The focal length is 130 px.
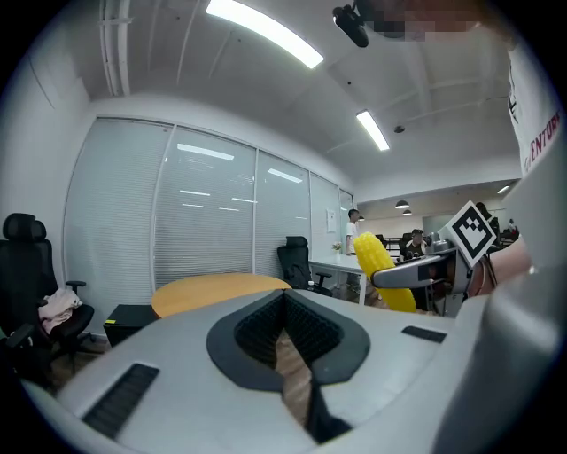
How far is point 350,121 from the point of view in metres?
2.241

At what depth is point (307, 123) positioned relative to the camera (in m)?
2.485

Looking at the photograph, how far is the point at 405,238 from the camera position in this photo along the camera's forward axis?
221.1 centimetres

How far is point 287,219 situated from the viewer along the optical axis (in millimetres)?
1937

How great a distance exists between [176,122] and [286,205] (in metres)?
1.772

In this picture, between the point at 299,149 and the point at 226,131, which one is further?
the point at 299,149

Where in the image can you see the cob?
[370, 252]

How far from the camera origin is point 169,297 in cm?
63.6

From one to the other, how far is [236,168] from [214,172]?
0.283 meters

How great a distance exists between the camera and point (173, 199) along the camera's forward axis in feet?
3.553

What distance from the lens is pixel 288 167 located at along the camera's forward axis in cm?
204.3

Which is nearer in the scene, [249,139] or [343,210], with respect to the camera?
[249,139]

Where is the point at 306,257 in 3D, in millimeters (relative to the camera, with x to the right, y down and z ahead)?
(322, 466, 1874)

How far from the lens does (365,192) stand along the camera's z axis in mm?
3400

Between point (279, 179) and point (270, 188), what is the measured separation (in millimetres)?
231

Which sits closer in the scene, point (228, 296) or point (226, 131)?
point (228, 296)

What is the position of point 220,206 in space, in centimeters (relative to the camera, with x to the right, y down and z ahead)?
(-69.6, -20.9, 137.8)

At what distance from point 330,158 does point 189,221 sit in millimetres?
3145
